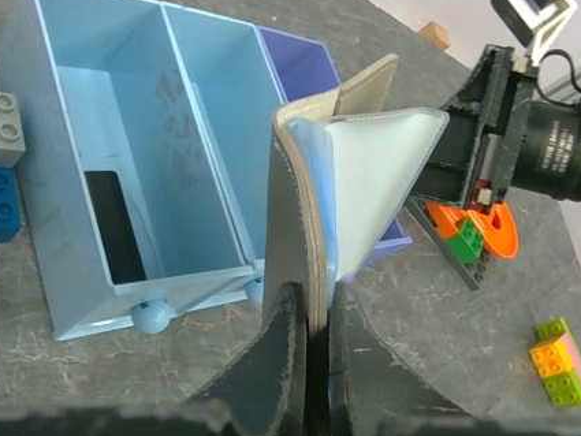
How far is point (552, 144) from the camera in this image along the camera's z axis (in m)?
0.340

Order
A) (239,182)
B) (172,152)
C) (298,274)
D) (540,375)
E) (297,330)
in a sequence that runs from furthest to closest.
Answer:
(540,375)
(239,182)
(172,152)
(298,274)
(297,330)

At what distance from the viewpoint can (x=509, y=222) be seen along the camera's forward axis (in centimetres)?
64.3

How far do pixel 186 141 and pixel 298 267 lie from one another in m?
0.207

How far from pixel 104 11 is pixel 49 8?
0.091ft

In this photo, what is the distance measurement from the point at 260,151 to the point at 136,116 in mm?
82

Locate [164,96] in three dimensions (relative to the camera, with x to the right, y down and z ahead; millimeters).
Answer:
(-70, -69, 340)

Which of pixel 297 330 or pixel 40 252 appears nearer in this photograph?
pixel 297 330

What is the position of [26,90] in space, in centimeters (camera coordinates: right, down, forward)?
(-13.0, -6.3, 30.0)

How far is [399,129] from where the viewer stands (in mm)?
186

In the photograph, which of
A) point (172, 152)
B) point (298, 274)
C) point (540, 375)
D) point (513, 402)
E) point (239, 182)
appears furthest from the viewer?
point (540, 375)

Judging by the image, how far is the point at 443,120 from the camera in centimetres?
19.8

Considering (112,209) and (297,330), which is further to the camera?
(112,209)

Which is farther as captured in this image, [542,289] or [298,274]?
[542,289]

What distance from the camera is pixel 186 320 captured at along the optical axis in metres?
0.354

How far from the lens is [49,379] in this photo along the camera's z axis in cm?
29.0

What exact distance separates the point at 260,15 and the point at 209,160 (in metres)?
0.273

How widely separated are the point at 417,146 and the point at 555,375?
500 millimetres

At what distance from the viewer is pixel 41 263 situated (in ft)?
1.000

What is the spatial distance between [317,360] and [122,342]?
24.3 cm

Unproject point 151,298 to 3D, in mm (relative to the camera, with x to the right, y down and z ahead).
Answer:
(-65, 38, 280)

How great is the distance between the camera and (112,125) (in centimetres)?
37.3

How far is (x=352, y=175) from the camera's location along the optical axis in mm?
167
